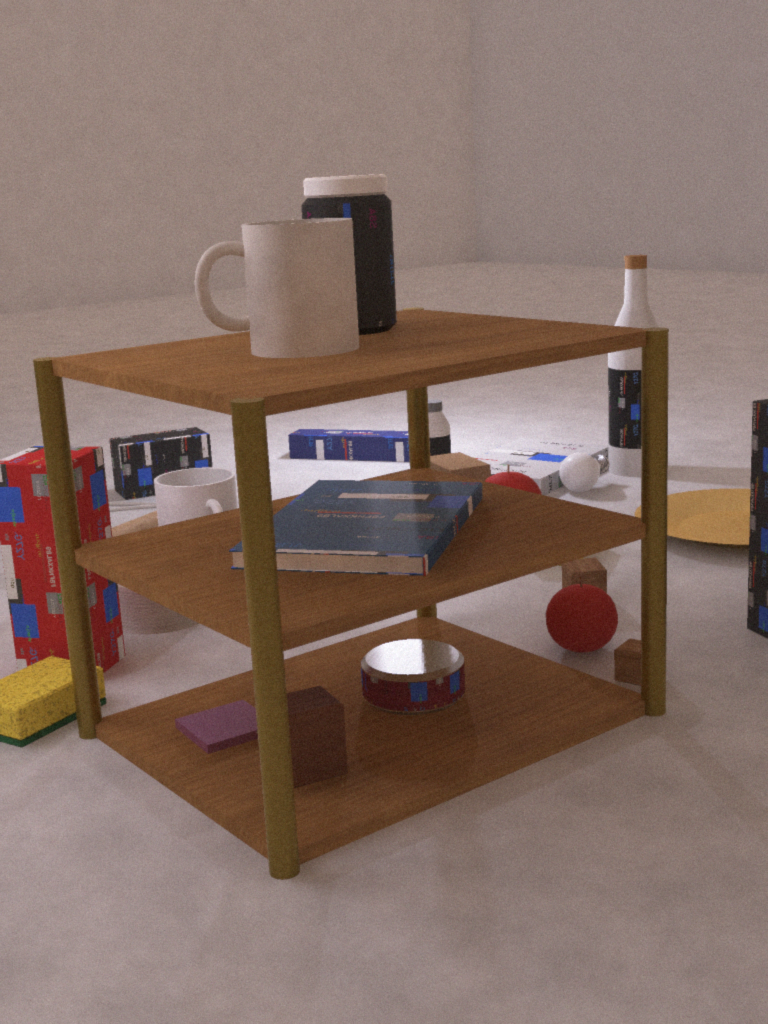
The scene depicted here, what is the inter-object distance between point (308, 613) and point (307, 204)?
1.133 ft

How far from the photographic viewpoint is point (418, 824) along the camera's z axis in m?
0.88

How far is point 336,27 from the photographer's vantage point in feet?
16.87

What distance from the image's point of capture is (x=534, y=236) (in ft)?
17.95

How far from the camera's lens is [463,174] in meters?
5.66

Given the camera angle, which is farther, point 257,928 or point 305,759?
point 305,759

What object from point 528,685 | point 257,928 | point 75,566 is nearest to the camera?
point 257,928

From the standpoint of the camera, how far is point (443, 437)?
5.859 feet

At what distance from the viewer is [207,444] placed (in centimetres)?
183.7

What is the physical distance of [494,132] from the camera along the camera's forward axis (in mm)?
5545

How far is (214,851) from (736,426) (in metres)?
1.45

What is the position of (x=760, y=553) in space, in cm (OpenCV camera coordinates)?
(34.2, 3.8, 116.4)

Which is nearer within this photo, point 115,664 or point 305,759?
point 305,759

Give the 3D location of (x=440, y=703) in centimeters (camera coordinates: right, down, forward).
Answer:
(4.5, 15.3, 102.1)

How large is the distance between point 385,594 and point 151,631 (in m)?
0.48

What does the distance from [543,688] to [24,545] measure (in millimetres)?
467

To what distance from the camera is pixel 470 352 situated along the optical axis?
885mm
